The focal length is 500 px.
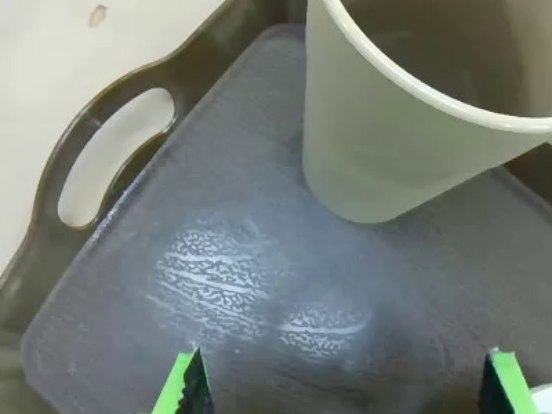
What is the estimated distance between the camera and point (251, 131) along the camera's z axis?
0.858ft

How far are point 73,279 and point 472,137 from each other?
0.713ft

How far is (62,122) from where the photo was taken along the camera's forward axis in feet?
0.913

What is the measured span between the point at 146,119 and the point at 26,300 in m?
0.117

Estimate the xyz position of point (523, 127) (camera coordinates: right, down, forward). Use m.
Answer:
(0.051, -0.017, 0.095)

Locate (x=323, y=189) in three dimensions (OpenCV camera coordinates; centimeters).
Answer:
(2.1, -0.8, 22.5)

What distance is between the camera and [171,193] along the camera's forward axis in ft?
0.846

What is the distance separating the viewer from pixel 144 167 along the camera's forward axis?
0.861 feet

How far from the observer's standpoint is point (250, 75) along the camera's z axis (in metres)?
0.268

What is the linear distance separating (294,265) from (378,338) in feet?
0.179

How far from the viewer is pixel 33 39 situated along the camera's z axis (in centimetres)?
29.2

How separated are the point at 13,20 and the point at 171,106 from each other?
14.8 cm

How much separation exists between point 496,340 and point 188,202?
0.171 metres

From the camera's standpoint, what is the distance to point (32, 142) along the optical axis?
278mm

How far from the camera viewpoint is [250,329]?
0.240m

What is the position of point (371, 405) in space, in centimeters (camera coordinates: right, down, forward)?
(4.5, 9.6, 22.7)

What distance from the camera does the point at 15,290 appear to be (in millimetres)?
232

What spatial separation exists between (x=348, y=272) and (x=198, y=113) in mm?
115
